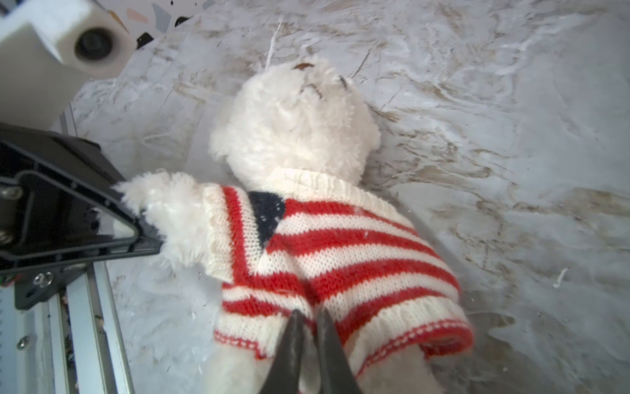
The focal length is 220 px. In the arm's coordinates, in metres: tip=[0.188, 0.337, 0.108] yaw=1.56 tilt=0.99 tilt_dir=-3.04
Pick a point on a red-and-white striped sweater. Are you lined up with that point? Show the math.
Red-and-white striped sweater: pixel (313, 245)
Spot straight below the gripper: (307, 320)
Gap right in the image ≈ 0.003 m
Gap up in the image ≈ 0.030 m
Image right, in the arm's axes = (cos(yaw), sin(yaw)) = (cos(1.56), sin(1.56)) = (0.011, 1.000)
Image up, in the arm's axes = (-sin(yaw), cos(yaw)) = (-1.000, 0.011)
Move = gap right × image right + gap up × image up = 0.003 × (0.011, 1.000) + 0.030 × (-1.000, 0.011) = (-0.030, 0.003) m
Target = tip + move = (0.188, 0.337) + (-0.030, 0.003) = (0.158, 0.340) m
Distance to move = √((-0.030)² + 0.003²) = 0.030 m
Lined up (within 0.02 m)? 0.030 ≥ 0.02, so no
